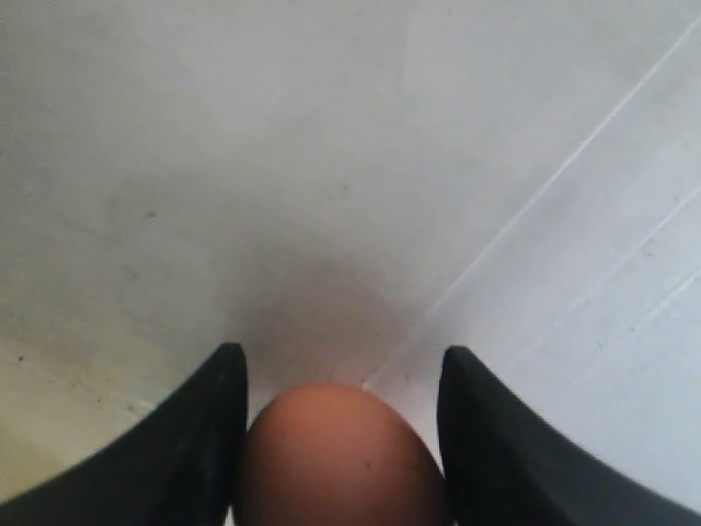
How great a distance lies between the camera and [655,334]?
0.12m

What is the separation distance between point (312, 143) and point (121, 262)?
48 millimetres

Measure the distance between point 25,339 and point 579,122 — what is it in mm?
124

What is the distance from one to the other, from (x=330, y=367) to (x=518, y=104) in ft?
0.23

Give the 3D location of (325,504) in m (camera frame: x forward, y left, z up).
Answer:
(0.088, 0.004, -0.043)

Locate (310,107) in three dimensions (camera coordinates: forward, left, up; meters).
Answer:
(0.103, 0.007, 0.025)

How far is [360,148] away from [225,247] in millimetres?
35

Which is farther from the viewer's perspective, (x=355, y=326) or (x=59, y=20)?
(x=355, y=326)

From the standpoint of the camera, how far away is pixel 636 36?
99 mm

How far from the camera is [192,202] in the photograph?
4.30 inches

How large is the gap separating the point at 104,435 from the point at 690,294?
136 mm

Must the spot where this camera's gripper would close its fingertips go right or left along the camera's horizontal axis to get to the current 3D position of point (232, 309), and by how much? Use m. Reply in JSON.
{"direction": "left", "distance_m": 0.025}

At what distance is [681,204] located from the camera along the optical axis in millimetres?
110

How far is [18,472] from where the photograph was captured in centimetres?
13.0

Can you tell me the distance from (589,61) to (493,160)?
0.079ft

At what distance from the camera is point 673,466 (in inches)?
5.21

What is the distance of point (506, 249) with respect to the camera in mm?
114

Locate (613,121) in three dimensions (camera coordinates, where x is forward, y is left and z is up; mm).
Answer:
(104, -51, 23)

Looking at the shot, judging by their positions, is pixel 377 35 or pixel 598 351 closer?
pixel 377 35

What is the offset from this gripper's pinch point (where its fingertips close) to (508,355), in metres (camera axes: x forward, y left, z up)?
(0.003, -0.037, 0.006)

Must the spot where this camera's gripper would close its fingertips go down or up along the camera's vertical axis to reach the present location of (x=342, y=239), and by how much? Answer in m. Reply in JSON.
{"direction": "up", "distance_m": 0.032}

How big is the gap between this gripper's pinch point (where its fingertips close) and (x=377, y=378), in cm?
0.9

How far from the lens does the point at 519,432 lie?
8.3 cm

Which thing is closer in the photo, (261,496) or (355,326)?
(261,496)

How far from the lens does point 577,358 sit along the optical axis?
12.4 cm
